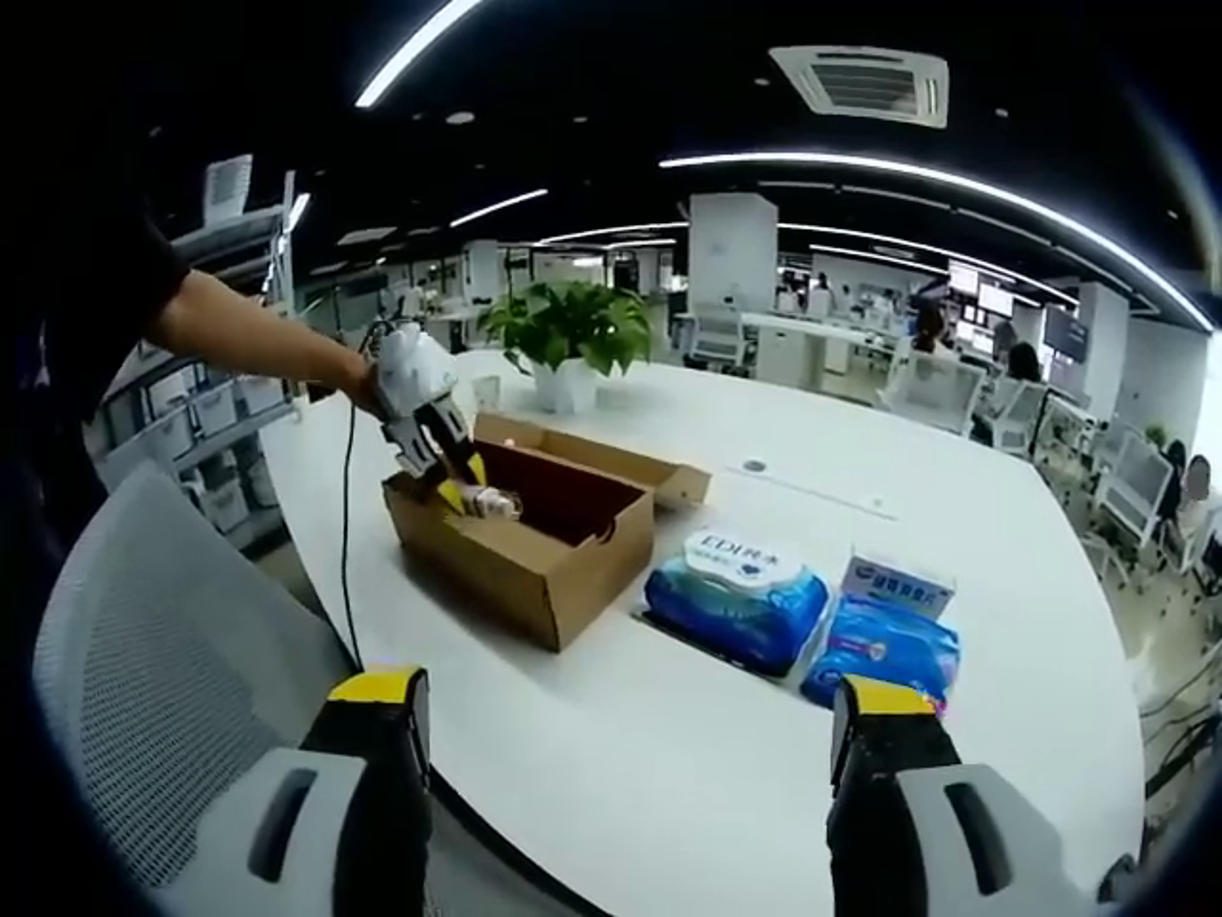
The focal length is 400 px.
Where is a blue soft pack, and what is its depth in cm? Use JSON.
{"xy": [749, 602], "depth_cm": 30.2}
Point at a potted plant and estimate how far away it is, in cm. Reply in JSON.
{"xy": [575, 329], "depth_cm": 76.6}
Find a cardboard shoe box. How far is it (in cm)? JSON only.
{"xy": [545, 572], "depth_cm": 28.6}
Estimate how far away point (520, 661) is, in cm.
31.8
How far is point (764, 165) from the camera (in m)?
3.509
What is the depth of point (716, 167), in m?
3.755
